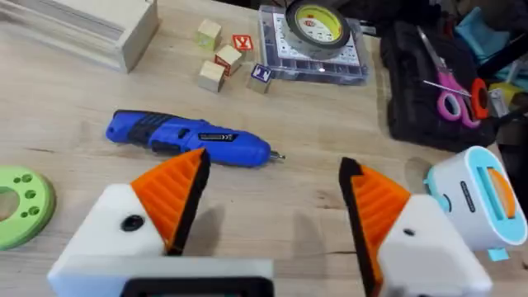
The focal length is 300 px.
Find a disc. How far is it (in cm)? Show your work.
Location: (23, 205)
Endpoints: (28, 168), (28, 240)
Apparent size = 240 - 168 = 72 px
True size ≈ 7.7 cm
Distance from the camera = focal length · true size / apparent size = 300 · 7.7 / 72 = 32.1 cm
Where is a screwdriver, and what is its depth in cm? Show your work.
Location: (189, 137)
Endpoints: (108, 123), (279, 153)
Apparent size = √((279 - 108)² + (153 - 123)²) = 174 px
True size ≈ 22.2 cm
Distance from the camera = focal length · true size / apparent size = 300 · 22.2 / 174 = 38.3 cm
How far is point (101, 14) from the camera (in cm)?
40.1
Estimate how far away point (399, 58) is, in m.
0.531
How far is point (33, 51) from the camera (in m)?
0.411
